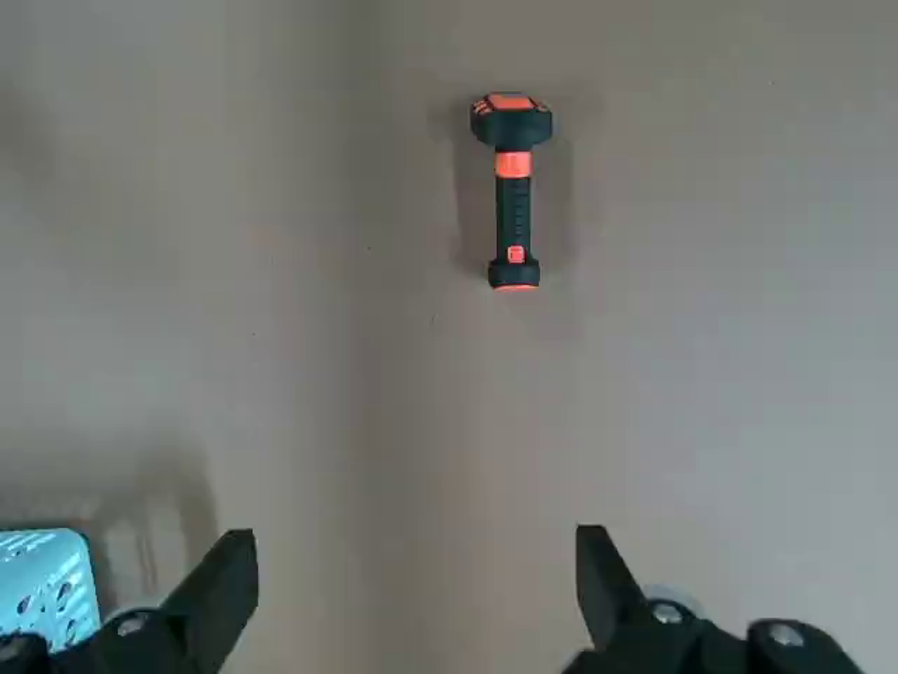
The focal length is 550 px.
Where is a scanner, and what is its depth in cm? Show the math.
Position in the image: (512, 188)
Endpoints: (511, 93), (511, 289)
Apparent size = 289 - 93 = 196 px
Actual size ≈ 17.8 cm
Distance from the camera = focal length · actual size / apparent size = 550 · 17.8 / 196 = 49.9 cm
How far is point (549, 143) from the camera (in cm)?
54.6
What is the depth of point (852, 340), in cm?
57.6
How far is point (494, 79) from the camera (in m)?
0.536
